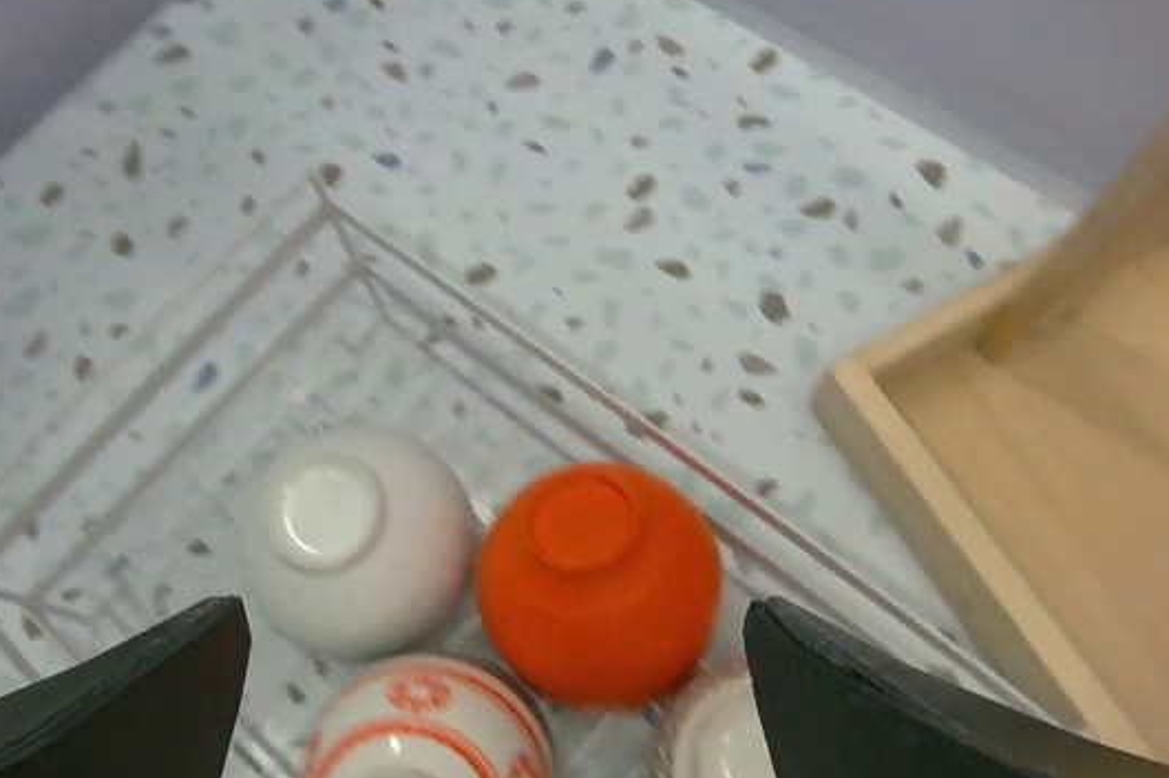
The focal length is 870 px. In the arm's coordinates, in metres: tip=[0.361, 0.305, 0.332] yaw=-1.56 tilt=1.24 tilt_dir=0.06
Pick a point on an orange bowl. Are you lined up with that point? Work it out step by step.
Orange bowl: pixel (597, 564)
Going straight down, the gripper lands at: (597, 762)
Offset right in the picture ≈ 0.011 m
Offset up in the picture ≈ 0.067 m
Picture right, in the arm's axes = (cos(yaw), sin(yaw)) = (cos(-1.56), sin(-1.56)) = (0.011, -1.000)
Picture up, in the arm's axes = (-sin(yaw), cos(yaw)) = (1.000, 0.011)
Move = offset right × picture right + offset up × picture up = 0.011 × (0.011, -1.000) + 0.067 × (1.000, 0.011) = (0.067, -0.010) m
Target = tip + move = (0.361, 0.305) + (0.067, -0.010) = (0.428, 0.295) m
Distance to move = √(0.067² + (-0.010)²) = 0.068 m
Lined up (within 0.02 m)? 0.068 ≥ 0.02, so no
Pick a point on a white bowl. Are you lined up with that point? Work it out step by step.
White bowl: pixel (429, 765)
Going straight down, the gripper lands at: (597, 762)
Offset right in the picture ≈ -0.057 m
Offset up in the picture ≈ -0.009 m
Picture right, in the arm's axes = (cos(yaw), sin(yaw)) = (cos(-1.56), sin(-1.56)) = (0.011, -1.000)
Picture up, in the arm's axes = (-sin(yaw), cos(yaw)) = (1.000, 0.011)
Move = offset right × picture right + offset up × picture up = -0.057 × (0.011, -1.000) + (-0.009) × (1.000, 0.011) = (-0.010, 0.057) m
Target = tip + move = (0.361, 0.305) + (-0.010, 0.057) = (0.351, 0.362) m
Distance to move = √((-0.010)² + 0.057²) = 0.058 m
Lined up (within 0.02 m)? 0.058 ≥ 0.02, so no
